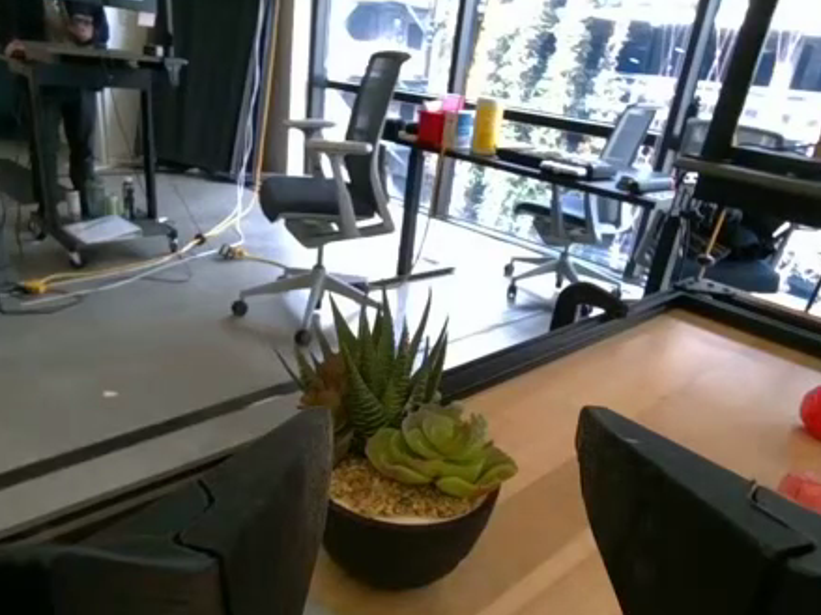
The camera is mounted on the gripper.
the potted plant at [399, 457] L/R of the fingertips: Left.
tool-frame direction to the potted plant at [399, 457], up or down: Down.
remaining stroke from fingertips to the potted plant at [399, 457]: 16.7 cm.
